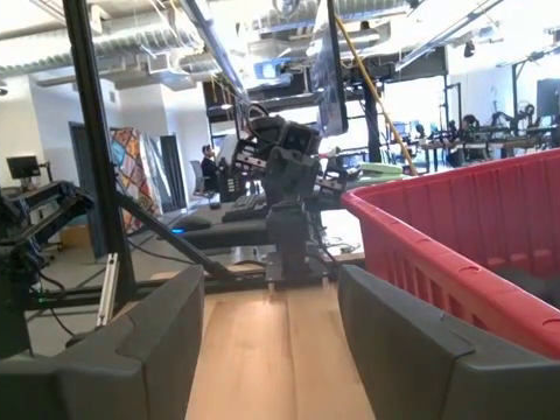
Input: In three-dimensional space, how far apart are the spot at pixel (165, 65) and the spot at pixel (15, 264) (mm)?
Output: Going straight from the spot at pixel (165, 65) to the spot at pixel (15, 264) covers 5725 mm.
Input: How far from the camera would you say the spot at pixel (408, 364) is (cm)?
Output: The depth of the spot at pixel (408, 364) is 7.5 cm.
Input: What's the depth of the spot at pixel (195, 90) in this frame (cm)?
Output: From where the picture was taken, the spot at pixel (195, 90) is about 621.3 cm away.
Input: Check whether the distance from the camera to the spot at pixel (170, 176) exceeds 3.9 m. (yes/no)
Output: yes
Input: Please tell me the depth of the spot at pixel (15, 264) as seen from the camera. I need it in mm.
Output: The z-distance from the camera to the spot at pixel (15, 264) is 755 mm.
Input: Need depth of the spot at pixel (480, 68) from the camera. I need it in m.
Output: Measured from the camera, the spot at pixel (480, 68) is 5.817 m away.
